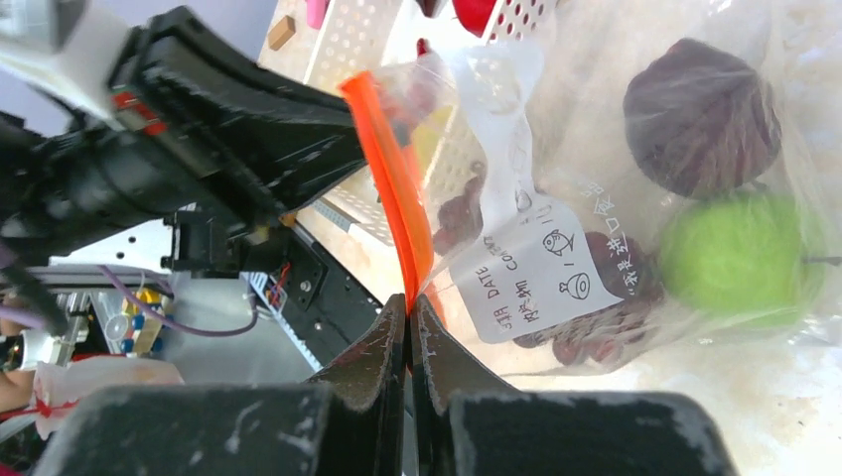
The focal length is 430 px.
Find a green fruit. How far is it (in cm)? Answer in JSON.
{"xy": [741, 243], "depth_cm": 23.8}
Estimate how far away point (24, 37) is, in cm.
14.9
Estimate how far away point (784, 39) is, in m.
0.272
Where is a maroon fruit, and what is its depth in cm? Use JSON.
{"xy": [703, 128], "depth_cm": 26.9}
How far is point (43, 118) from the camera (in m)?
0.586
